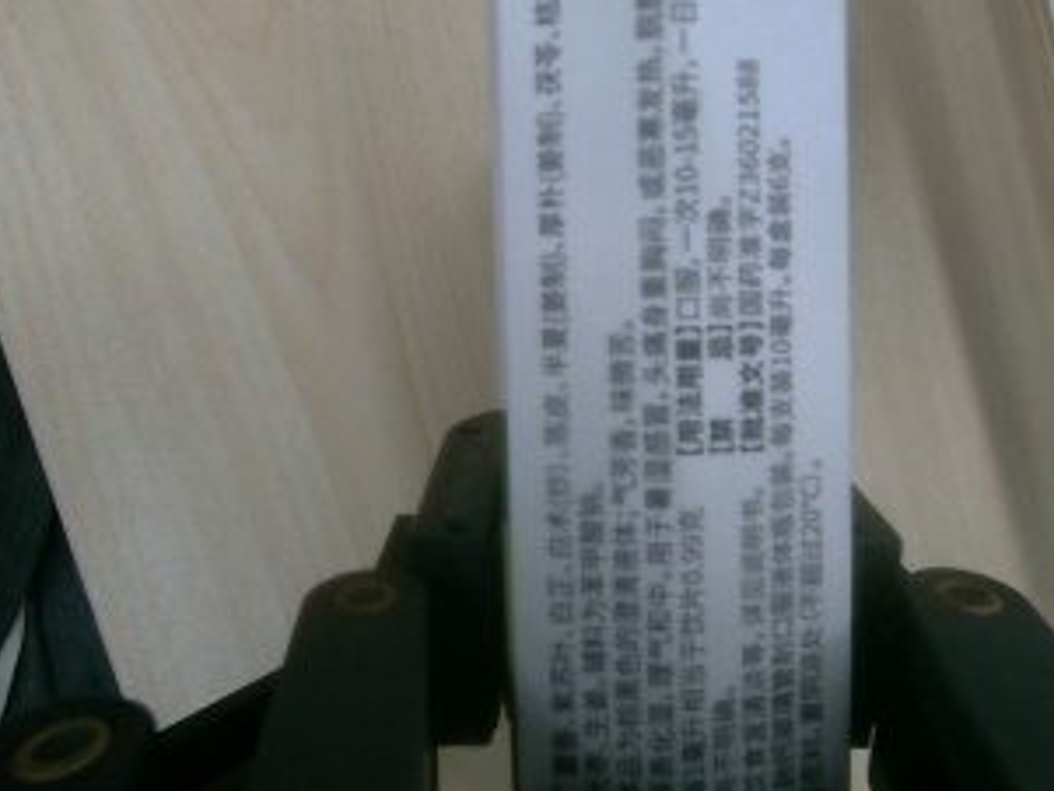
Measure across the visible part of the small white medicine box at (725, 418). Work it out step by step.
True size ≈ 3.0 cm
Edge pixels: (507, 422), (847, 417)
Size in pixels = √((847 - 507)² + (422 - 417)²) = 340 px
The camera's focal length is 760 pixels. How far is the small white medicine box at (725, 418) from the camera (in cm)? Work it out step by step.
Distance from the camera = focal length × true size / size in pixels = 760 × 3.0 / 340 = 6.7 cm
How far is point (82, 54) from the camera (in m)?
0.142
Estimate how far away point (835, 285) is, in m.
0.066
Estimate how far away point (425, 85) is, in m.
0.145
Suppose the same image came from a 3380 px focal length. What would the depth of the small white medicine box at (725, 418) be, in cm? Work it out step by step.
Distance from the camera = focal length × true size / size in pixels = 3380 × 3.0 / 340 = 29.8 cm
